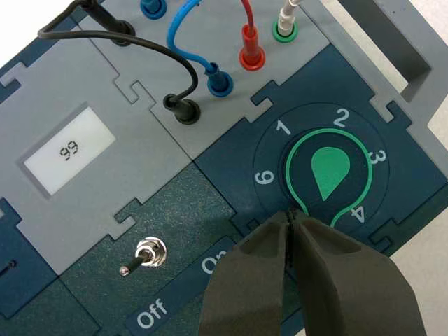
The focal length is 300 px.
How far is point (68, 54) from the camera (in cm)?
15.2
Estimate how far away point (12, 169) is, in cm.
15.3
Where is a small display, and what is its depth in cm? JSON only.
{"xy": [70, 148], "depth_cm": 15.3}
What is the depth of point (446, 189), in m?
0.150
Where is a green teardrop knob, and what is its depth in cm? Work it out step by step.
Location: (330, 171)
Opposite edges: (296, 200), (362, 142)
Span in pixels = √((362 - 296)² + (200 - 142)²) = 88 px
Real span ≈ 4.0 cm
Depth = focal length · real span / span in pixels = 300 · 4.0 / 88 = 13.6 cm
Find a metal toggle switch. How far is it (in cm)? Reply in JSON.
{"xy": [150, 253], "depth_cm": 14.7}
